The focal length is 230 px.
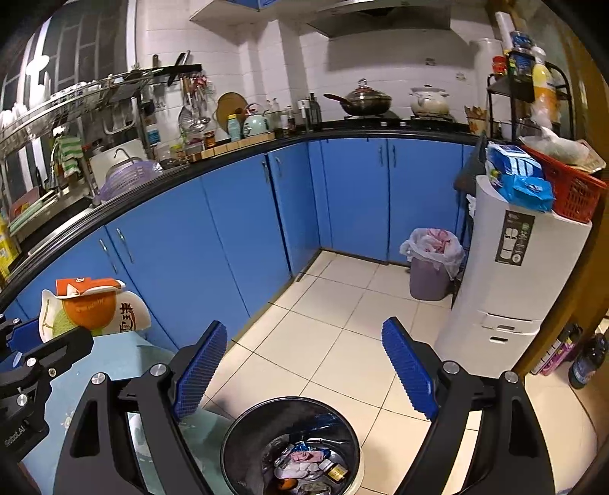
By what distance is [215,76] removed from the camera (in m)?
1.096

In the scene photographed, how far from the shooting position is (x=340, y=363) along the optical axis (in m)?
0.878

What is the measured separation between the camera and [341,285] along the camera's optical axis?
128.9cm

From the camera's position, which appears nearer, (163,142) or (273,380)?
(273,380)

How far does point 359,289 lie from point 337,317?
0.230 m

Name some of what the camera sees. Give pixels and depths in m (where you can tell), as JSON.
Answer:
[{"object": "white appliance", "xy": [510, 282]}, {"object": "red basket", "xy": [571, 187]}, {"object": "small bagged bin", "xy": [430, 263], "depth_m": 0.940}]

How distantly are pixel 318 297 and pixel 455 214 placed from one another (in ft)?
2.773

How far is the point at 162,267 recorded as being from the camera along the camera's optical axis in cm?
66.5

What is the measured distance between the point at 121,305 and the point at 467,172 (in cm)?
111.9

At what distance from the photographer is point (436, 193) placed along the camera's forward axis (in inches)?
38.70

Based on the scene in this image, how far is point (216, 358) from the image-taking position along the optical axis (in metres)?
0.100

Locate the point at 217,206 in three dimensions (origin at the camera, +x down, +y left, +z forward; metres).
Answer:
(-0.195, 0.325, 0.815)

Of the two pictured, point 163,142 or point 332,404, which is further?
point 163,142

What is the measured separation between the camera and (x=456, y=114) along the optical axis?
1.052 metres

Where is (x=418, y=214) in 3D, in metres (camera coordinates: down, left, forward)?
(-0.229, -0.588, 1.094)

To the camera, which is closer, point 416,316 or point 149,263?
point 149,263

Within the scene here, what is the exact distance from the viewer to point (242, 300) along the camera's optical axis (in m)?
1.030

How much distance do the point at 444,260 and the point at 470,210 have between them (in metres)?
0.279
